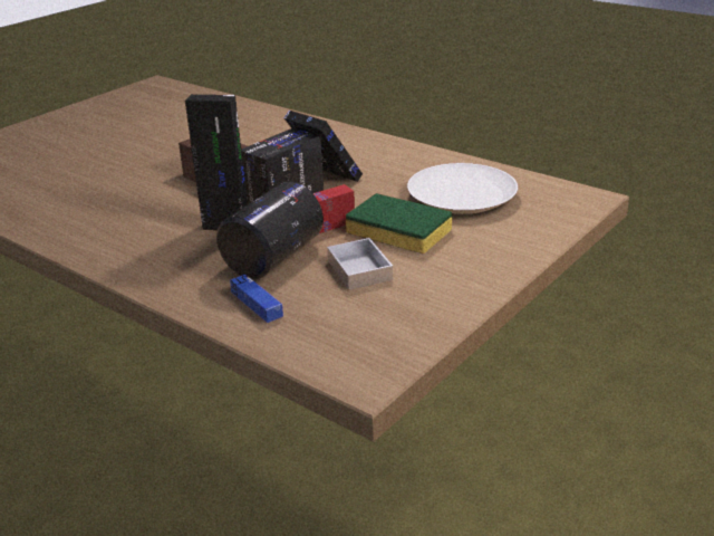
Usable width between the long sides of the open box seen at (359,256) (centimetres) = 4.7 cm
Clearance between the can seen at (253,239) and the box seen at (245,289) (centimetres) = 1.1 cm
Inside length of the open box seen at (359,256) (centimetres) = 6.5 cm
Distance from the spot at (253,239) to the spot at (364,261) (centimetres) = 13.3 cm
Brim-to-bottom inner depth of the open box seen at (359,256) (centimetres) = 1.6 cm
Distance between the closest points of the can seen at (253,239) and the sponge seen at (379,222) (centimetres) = 3.6 cm
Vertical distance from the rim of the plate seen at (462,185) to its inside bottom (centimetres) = 1.3 cm
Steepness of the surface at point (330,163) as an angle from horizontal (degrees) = 56 degrees
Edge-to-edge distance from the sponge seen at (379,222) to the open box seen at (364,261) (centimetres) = 2.4 cm
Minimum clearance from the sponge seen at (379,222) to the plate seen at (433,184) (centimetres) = 1.6 cm
